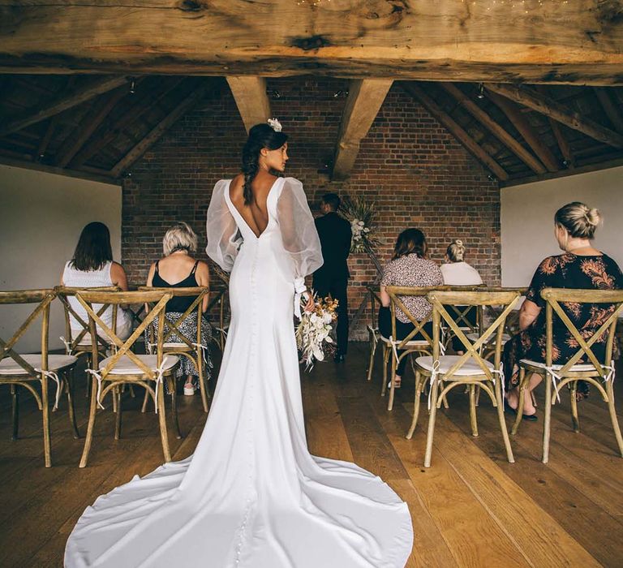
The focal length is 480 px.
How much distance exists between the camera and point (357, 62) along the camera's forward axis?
2.77m

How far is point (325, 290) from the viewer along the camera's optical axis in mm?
5332

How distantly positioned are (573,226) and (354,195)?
14.8ft

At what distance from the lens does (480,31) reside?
8.96ft

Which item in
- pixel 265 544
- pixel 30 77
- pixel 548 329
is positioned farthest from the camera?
pixel 30 77

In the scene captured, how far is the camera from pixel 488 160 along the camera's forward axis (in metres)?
7.20

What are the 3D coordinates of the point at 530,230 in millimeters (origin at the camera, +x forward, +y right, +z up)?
(7031, 3236, 798)

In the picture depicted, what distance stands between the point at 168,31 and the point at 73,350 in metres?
2.44

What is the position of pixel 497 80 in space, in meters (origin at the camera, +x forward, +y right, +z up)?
(2.97, 1.17, 1.27)

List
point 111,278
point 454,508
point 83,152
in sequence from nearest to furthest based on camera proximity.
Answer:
1. point 454,508
2. point 111,278
3. point 83,152

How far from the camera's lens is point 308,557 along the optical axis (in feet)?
5.63

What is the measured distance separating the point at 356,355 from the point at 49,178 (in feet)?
15.3

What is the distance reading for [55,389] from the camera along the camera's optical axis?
4254 mm

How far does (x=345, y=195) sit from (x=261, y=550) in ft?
19.6

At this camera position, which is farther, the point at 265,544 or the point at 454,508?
the point at 454,508

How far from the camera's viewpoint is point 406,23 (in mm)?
2729

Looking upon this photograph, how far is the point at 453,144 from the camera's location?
7.32 metres

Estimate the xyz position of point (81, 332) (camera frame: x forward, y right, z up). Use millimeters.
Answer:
(3713, -1797, -377)

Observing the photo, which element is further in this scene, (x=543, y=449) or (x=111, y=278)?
(x=111, y=278)

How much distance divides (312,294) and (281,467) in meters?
0.91

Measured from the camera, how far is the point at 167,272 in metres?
3.87

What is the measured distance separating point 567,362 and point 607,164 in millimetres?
4340
